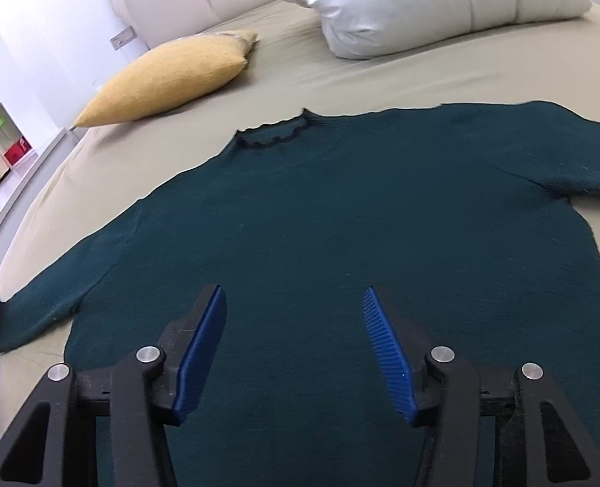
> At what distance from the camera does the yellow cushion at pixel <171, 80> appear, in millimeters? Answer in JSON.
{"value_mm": 548}
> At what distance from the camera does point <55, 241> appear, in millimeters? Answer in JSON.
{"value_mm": 435}
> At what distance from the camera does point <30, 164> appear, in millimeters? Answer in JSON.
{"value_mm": 1317}
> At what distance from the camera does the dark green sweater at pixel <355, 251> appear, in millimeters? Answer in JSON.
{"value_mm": 247}
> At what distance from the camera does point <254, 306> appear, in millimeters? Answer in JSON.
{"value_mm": 245}
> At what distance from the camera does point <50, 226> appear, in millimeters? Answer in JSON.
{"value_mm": 486}
